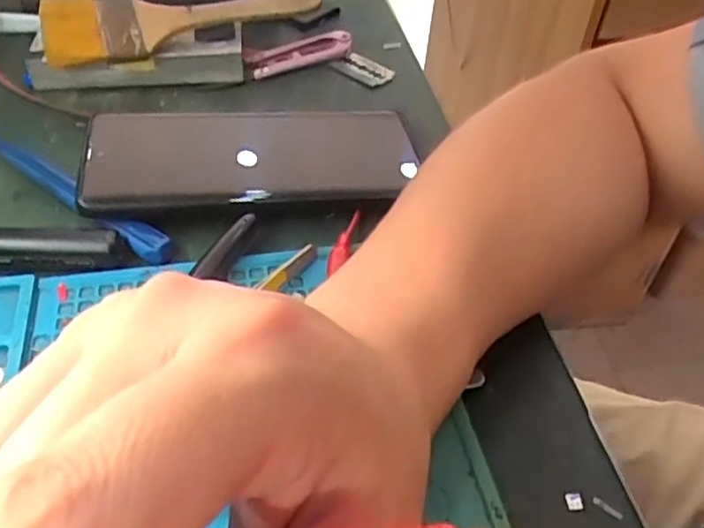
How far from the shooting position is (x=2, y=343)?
0.825 feet

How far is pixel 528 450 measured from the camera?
9.54 inches

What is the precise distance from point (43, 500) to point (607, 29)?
2.512 feet

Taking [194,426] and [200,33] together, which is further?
[200,33]

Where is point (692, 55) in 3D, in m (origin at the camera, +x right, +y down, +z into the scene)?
(0.142, -0.087, 0.291)

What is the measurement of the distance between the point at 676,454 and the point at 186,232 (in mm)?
395

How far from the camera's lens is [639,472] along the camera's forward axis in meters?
0.490

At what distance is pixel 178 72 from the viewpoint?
0.392 m

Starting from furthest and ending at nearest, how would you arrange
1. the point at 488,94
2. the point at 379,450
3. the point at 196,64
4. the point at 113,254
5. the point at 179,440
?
the point at 488,94 > the point at 196,64 > the point at 113,254 > the point at 379,450 > the point at 179,440

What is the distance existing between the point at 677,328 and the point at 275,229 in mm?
1150

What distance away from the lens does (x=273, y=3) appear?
1.341 ft

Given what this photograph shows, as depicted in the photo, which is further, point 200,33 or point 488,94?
point 488,94

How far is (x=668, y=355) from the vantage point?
1298 millimetres

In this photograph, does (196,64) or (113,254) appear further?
(196,64)

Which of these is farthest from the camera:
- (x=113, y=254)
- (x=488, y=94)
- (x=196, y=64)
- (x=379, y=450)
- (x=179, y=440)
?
(x=488, y=94)

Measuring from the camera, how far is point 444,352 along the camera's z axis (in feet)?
0.606

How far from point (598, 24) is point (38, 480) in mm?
747

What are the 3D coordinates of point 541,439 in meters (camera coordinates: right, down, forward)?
(0.068, 0.063, 0.245)

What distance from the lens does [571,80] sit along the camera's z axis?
0.314 metres

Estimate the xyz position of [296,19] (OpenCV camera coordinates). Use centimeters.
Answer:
(-3.5, -15.1, 41.5)

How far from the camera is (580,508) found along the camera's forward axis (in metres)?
0.227

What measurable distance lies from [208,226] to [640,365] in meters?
1.185

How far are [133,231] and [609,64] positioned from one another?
0.753 ft
